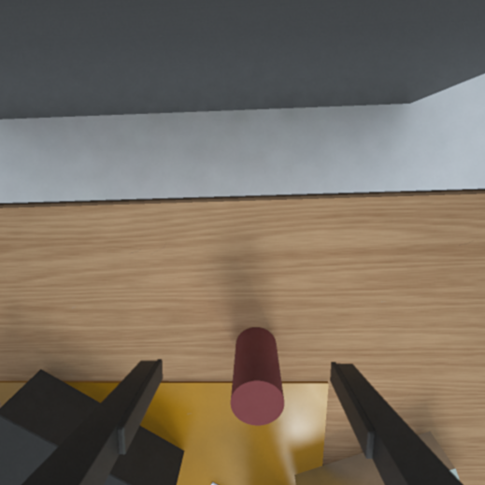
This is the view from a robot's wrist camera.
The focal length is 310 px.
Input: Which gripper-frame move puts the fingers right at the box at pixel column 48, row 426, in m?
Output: left by 0.159 meters, then down by 0.103 meters, then forward by 0.092 meters
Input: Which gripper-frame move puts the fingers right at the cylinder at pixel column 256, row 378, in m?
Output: right by 0.006 meters, then down by 0.041 meters, then forward by 0.060 meters
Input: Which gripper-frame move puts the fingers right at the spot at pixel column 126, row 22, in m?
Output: left by 0.130 meters, then up by 0.265 meters, then forward by 0.235 meters
